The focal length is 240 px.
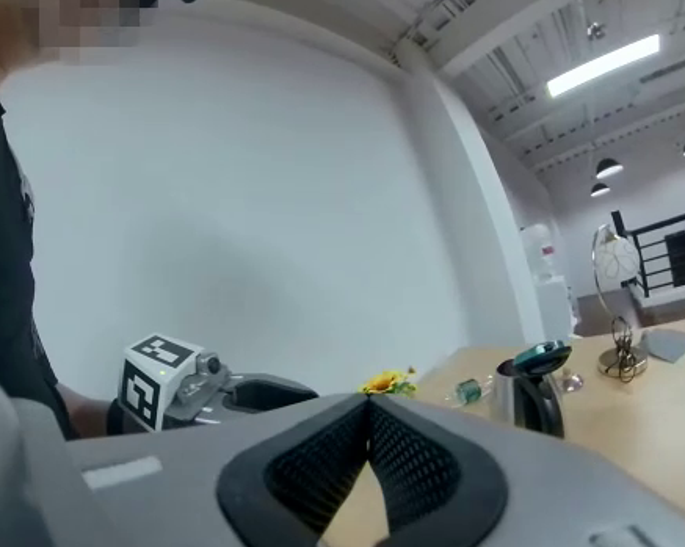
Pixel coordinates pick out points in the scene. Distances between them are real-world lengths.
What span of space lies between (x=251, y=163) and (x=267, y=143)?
116 mm

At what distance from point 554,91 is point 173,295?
2.806 metres

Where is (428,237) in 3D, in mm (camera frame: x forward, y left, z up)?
(1170, -445, 191)

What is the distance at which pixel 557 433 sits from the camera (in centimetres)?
21.8

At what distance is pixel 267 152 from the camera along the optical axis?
77.8 centimetres

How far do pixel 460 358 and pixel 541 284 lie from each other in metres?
1.136

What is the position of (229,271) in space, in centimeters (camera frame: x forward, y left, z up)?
(62.5, 30.8, 0.6)

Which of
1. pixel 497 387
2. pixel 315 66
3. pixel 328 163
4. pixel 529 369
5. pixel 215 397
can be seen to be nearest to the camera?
pixel 215 397

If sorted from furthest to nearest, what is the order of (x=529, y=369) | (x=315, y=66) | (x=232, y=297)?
(x=315, y=66)
(x=232, y=297)
(x=529, y=369)

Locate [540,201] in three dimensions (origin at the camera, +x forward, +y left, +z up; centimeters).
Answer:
(382.0, -403.4, 155.7)

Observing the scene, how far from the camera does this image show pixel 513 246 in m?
1.259

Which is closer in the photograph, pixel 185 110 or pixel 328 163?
pixel 185 110

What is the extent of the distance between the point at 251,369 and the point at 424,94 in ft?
5.969

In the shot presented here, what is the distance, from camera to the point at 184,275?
1.836 ft

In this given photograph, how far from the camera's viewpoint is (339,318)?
0.771 metres

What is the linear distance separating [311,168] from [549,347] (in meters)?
0.893

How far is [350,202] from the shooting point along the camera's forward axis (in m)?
0.928

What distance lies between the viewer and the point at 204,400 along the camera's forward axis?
0.195 m

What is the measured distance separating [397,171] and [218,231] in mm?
923

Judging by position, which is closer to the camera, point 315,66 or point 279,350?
point 279,350

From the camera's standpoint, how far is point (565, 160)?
391.6cm

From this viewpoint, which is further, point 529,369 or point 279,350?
point 279,350

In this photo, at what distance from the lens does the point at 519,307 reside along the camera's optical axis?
1096 mm
